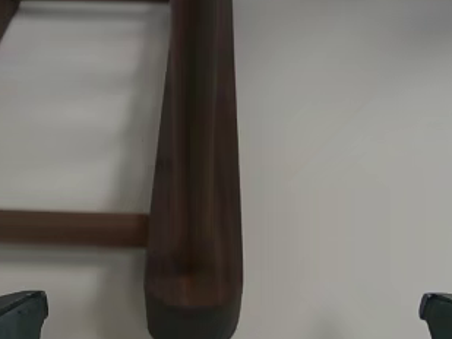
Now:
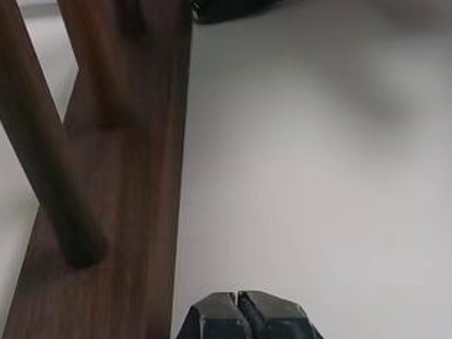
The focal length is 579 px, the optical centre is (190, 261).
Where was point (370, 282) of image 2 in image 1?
out of view
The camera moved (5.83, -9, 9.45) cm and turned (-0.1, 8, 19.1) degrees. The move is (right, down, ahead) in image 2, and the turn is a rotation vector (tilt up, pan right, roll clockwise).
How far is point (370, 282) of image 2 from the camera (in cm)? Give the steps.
Match in image 1: out of view, so can't triangulate
Depth by eye ≈ 11.3 cm
